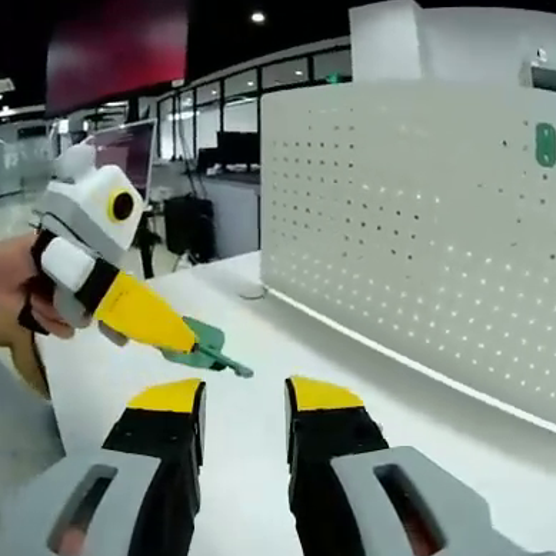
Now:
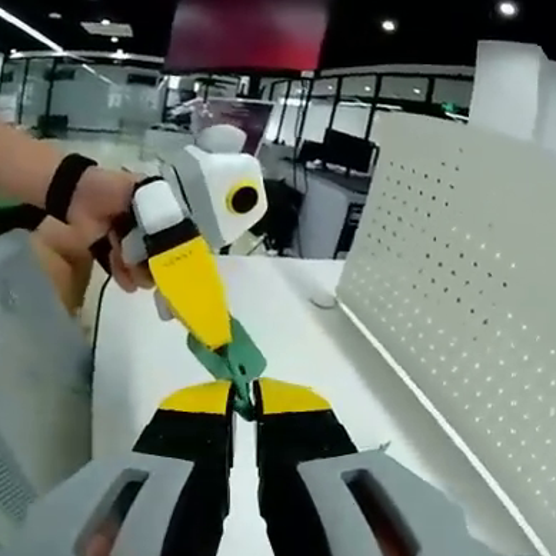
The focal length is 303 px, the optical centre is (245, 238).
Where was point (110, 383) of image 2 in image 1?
[77, 430]
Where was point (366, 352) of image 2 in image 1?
[309, 325]
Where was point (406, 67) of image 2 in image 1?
[283, 53]
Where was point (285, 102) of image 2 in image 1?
[173, 117]
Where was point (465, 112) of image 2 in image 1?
[349, 78]
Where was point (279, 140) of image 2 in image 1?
[176, 157]
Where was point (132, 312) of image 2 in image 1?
[81, 357]
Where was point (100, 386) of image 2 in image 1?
[69, 436]
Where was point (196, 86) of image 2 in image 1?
[85, 125]
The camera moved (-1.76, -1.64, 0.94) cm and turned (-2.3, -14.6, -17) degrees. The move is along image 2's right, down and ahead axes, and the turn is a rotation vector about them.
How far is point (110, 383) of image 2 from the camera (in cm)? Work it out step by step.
Match in image 1: (77, 430)
Lens distortion: too large to triangulate
Depth ≈ 28.9 cm
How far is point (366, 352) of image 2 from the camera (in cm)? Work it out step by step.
Match in image 1: (309, 325)
Lens distortion: too large to triangulate
Depth ≈ 43.5 cm
